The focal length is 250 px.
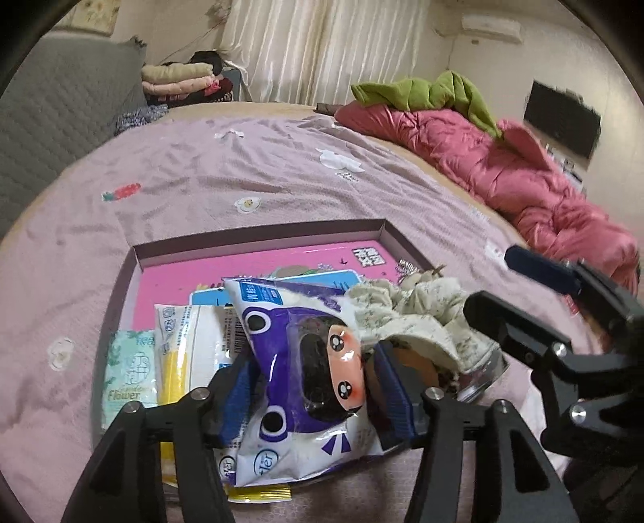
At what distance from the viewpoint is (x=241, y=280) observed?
12.9 cm

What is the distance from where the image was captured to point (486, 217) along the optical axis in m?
0.464

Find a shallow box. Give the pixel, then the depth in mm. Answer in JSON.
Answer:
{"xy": [258, 235], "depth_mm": 253}

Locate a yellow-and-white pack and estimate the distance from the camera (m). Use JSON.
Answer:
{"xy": [181, 350], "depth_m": 0.108}

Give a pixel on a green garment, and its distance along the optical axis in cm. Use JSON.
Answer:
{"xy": [427, 93], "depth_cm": 71.1}

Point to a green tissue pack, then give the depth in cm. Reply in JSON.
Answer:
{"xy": [129, 374], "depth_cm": 11.2}

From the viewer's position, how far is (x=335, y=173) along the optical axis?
1.421 feet

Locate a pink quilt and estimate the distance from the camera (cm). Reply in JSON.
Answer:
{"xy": [503, 173], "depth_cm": 55.3}

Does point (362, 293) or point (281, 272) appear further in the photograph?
point (281, 272)

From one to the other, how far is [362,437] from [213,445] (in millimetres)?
71

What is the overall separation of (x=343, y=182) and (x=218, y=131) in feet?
1.362

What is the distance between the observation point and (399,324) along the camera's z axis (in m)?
0.129

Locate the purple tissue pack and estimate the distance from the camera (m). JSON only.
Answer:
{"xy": [306, 370], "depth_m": 0.102}

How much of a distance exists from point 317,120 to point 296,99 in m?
1.968

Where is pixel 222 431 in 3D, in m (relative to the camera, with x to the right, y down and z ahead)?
(-0.030, 0.047, 0.063)

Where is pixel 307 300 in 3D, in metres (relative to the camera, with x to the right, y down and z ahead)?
(-0.006, 0.010, 0.129)

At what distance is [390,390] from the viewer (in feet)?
0.280

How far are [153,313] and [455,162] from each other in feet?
2.805

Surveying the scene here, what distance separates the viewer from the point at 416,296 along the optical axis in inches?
5.58

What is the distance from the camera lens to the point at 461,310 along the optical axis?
4.93 inches

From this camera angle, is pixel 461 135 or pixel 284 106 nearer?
pixel 461 135

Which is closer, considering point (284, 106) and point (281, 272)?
point (281, 272)

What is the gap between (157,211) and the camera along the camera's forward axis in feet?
0.907
